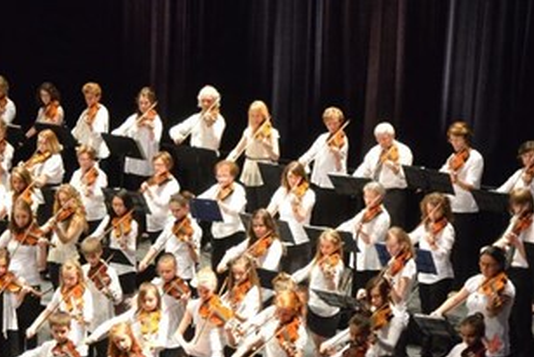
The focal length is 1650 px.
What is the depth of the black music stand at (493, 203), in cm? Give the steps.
Edges: (471, 193), (509, 198)
Actual span ~ 30.9 cm
Span in the image = sqrt((509 - 471)**2 + (198 - 193)**2) = 38 px
Distance from the camera = focal length * actual span / span in the image = 1650 * 30.9 / 38 = 1341.7 cm
